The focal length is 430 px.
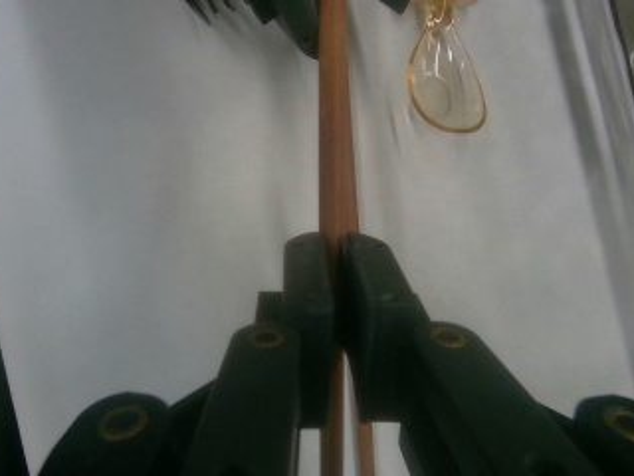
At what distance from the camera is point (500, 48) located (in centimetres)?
16.0

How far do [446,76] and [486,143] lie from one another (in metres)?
0.028

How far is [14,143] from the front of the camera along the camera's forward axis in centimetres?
14.5

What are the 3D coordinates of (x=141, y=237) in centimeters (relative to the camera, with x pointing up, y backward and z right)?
(0.0, -14.9, -6.2)

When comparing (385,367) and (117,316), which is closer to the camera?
(385,367)

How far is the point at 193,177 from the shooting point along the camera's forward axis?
0.494 feet

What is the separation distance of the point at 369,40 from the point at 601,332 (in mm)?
136

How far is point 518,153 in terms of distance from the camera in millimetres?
160

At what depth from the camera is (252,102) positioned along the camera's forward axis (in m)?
0.152

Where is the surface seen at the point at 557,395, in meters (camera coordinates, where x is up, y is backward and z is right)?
(-0.058, -0.162, 0.088)

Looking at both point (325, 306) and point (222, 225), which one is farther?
point (222, 225)

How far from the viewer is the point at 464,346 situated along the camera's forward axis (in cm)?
6.8

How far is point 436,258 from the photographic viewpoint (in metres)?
0.158

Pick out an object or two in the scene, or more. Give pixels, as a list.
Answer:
- wooden stick (335, 129)

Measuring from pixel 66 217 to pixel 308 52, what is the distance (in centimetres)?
10.0

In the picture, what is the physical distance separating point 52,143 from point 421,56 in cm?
13.5

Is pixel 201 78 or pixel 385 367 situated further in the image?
pixel 201 78

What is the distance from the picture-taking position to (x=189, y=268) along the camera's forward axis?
15.0cm
